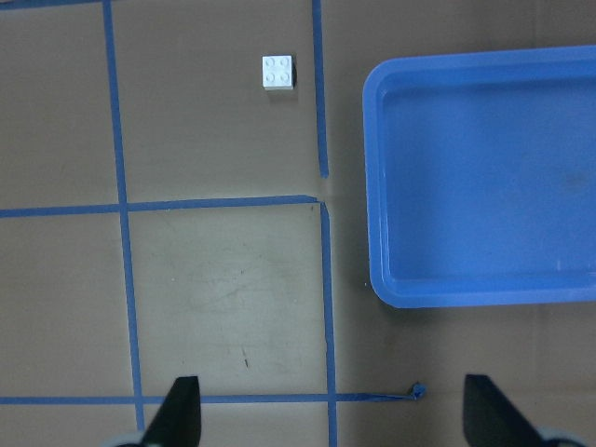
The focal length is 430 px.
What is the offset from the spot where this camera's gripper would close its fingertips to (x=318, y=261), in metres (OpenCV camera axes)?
(0.008, -0.015, 0.351)

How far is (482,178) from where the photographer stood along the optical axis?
489mm

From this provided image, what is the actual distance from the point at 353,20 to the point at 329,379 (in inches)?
16.50

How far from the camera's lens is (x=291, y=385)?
20.79 inches

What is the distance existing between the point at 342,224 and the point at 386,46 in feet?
0.680

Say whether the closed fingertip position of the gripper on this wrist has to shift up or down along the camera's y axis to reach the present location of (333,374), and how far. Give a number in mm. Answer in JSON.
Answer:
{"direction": "down", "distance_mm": 124}

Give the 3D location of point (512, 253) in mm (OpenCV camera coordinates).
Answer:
(243, 33, 494)

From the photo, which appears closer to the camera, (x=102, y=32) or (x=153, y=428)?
(x=153, y=428)

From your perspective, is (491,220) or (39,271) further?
(39,271)

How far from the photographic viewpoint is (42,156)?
1.711 ft

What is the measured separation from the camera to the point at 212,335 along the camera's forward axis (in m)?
0.529

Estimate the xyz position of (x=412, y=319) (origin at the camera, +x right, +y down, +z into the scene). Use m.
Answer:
(0.132, 0.112, 0.511)

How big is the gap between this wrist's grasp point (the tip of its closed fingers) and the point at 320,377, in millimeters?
386

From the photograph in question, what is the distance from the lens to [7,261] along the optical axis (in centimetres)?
53.6

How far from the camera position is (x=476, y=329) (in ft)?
1.662

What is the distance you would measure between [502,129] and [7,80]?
1.908ft

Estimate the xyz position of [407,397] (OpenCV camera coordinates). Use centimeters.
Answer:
(12.9, 20.7, 52.0)

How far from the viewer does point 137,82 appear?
506 mm

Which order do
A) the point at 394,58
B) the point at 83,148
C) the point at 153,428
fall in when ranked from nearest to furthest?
the point at 153,428, the point at 394,58, the point at 83,148

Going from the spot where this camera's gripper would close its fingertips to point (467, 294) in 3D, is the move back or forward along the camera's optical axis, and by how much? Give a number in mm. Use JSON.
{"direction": "forward", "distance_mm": 313}

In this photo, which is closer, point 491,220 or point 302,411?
point 491,220

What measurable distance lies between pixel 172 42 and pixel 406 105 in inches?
10.95

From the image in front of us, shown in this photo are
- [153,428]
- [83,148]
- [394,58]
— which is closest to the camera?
[153,428]

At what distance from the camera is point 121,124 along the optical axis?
51.2 cm

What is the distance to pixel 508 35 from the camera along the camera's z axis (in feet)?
1.557

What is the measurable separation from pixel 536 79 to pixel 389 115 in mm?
164

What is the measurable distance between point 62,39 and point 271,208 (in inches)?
12.43
